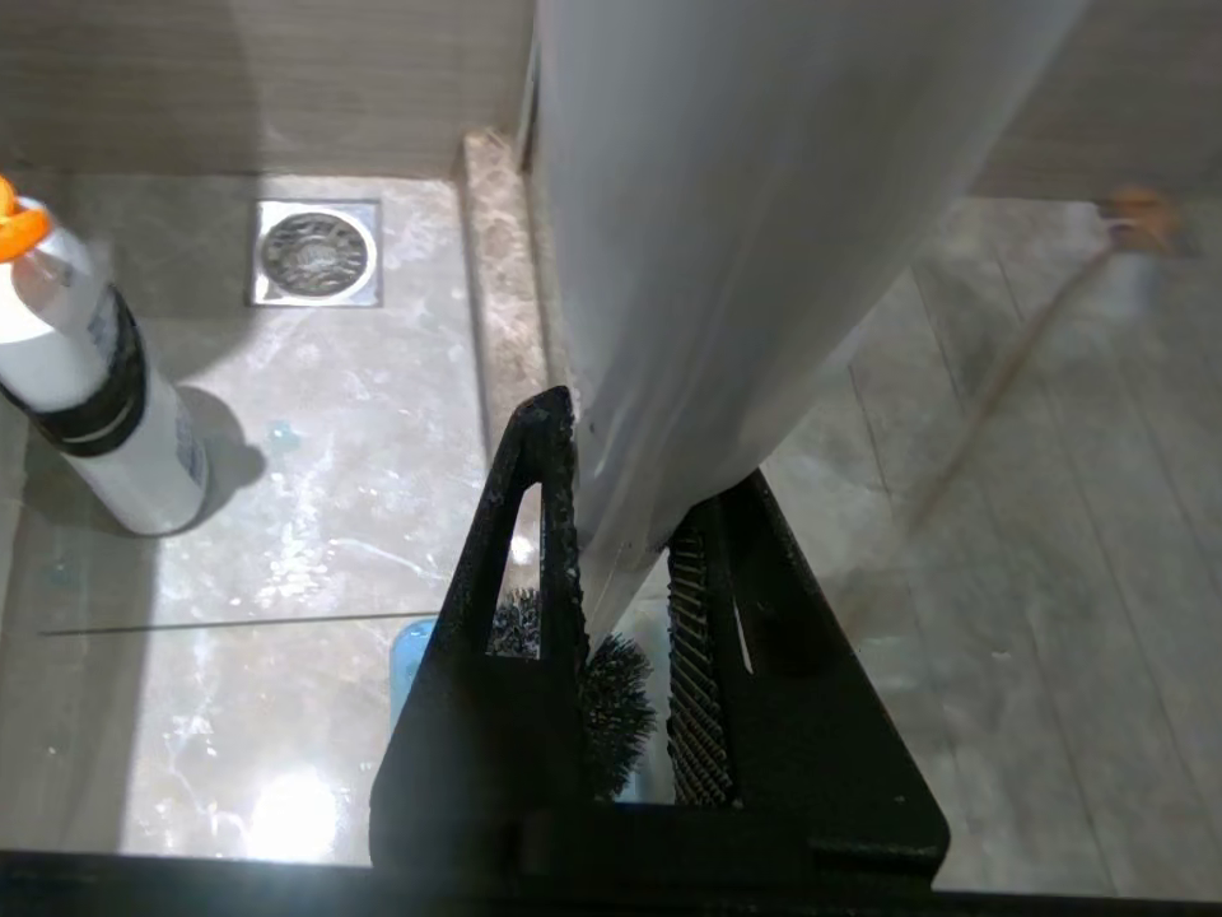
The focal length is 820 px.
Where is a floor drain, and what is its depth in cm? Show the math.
Location: (315, 246)
Endpoints: (255, 253), (376, 253)
Apparent size = 376 - 255 = 121 px
Real size: about 9.2 cm
Distance from the camera = focal length * real size / apparent size = 820 * 9.2 / 121 = 62.3 cm
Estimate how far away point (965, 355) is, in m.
0.659
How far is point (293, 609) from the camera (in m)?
0.520
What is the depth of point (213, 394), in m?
0.575
